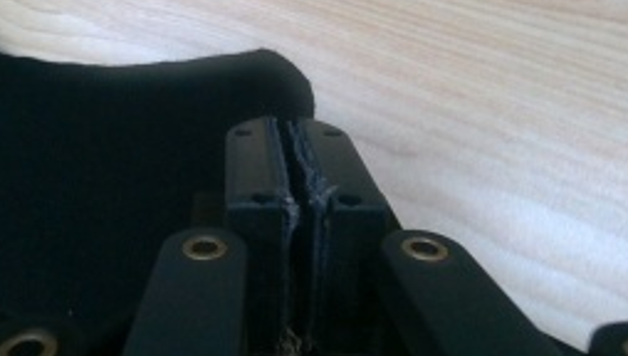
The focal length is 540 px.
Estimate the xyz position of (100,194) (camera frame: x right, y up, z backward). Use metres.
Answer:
(-0.077, -0.006, -0.186)

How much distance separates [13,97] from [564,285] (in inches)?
8.18

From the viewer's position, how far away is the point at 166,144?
192 mm

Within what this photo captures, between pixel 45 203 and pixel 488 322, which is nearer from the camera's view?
pixel 488 322

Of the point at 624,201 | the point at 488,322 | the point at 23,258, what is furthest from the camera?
the point at 624,201

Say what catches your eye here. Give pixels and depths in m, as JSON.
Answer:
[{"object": "sock", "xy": [40, 152], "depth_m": 0.189}]

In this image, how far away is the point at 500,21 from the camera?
22.2 cm

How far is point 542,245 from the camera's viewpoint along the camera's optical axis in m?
0.192

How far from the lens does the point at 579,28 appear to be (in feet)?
0.729

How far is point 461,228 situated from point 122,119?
126 mm

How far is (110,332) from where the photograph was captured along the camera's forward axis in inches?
2.50

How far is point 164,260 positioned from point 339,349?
33mm

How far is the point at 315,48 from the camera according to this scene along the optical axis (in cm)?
21.3

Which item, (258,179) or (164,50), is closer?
(258,179)

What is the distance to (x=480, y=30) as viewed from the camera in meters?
0.220

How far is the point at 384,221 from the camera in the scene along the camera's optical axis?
0.080m

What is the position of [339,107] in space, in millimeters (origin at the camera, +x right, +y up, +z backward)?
(9, 27, -205)

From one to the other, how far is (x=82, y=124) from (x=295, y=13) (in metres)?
0.096
